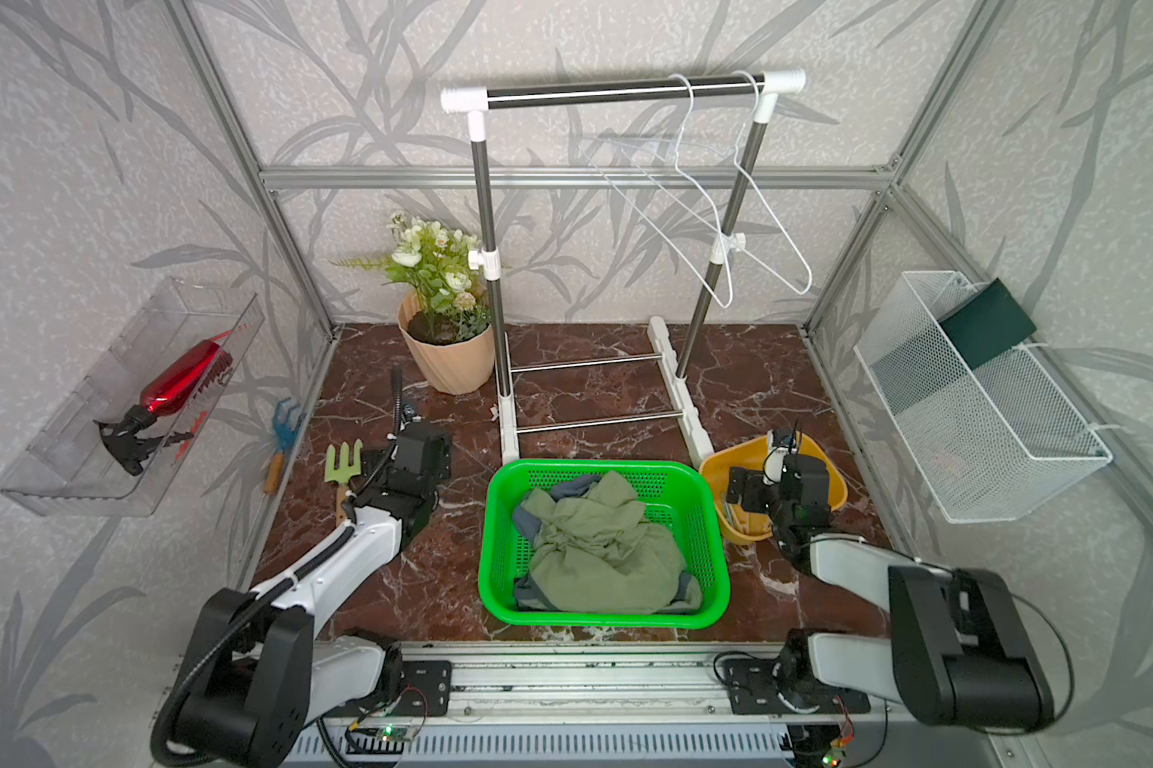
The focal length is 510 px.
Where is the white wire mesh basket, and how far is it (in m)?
(992, 453), 0.630 m
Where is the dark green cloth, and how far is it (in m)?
(974, 328), 0.748 m
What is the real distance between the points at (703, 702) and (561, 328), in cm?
78.8
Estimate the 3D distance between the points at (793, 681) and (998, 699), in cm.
30.2
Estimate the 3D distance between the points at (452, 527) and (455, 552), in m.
0.045
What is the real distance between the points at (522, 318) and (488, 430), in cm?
33.2
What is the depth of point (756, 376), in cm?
114.4
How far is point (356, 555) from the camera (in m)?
0.535
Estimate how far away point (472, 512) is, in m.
0.936
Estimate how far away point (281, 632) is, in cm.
41.7
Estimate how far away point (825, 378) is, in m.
1.173
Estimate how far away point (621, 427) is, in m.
1.045
